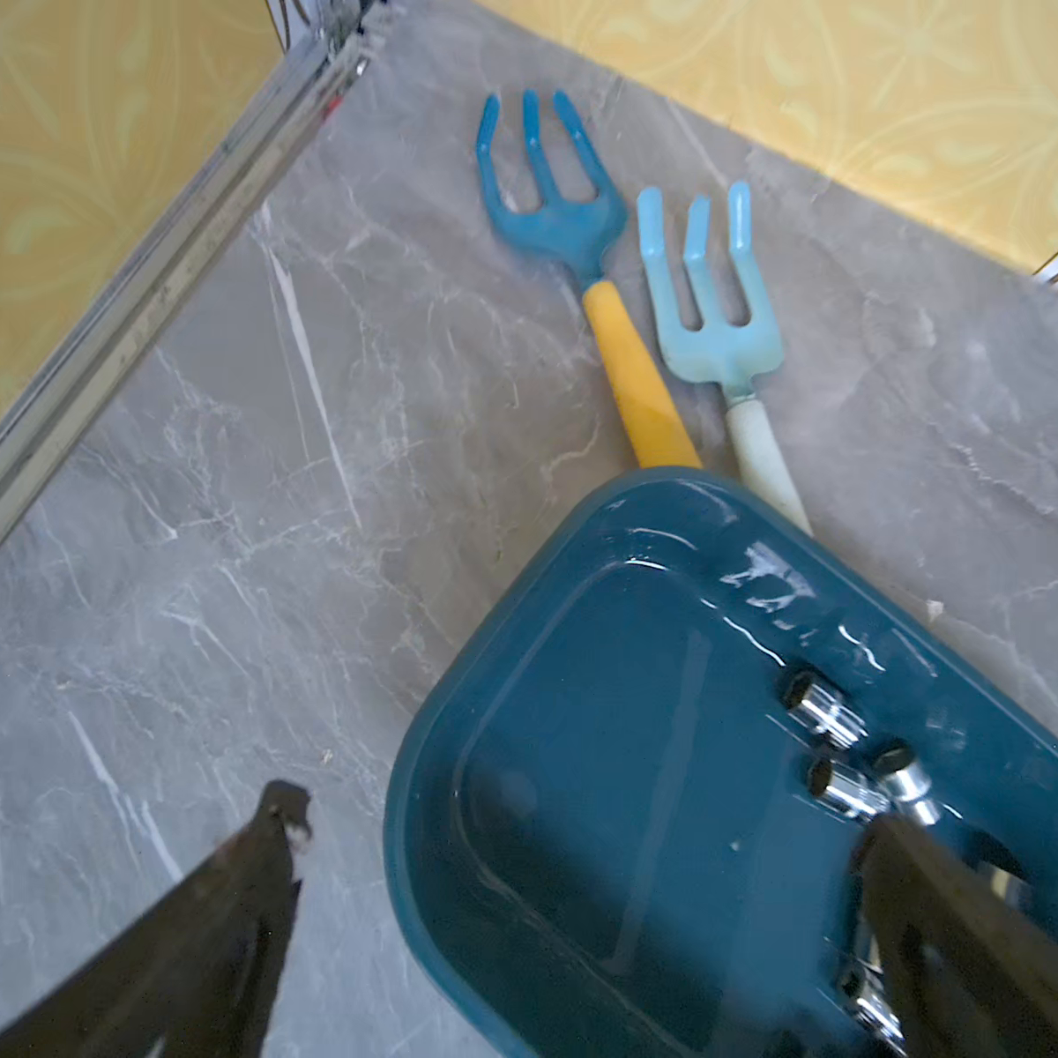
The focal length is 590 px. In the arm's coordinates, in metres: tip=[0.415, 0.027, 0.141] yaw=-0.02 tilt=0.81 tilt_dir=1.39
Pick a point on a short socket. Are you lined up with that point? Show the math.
Short socket: pixel (816, 703)
Going straight down, the gripper lands at: (509, 779)
Offset right in the picture ≈ 0.122 m
Offset up in the picture ≈ 0.026 m
Picture right, in the arm's axes = (cos(yaw), sin(yaw)) = (cos(-0.02), sin(-0.02)) = (1.000, -0.020)
Picture up, in the arm's axes = (-sin(yaw), cos(yaw)) = (0.020, 1.000)
Move = offset right × picture right + offset up × picture up = 0.122 × (1.000, -0.020) + 0.026 × (0.020, 1.000) = (0.123, 0.024) m
New position = tip + move = (0.415, 0.027) + (0.123, 0.024) = (0.538, 0.051) m
Length of the move = √(0.123² + 0.024²) = 0.125 m
Lined up (within 0.02 m)? 0.125 ≥ 0.02, so no
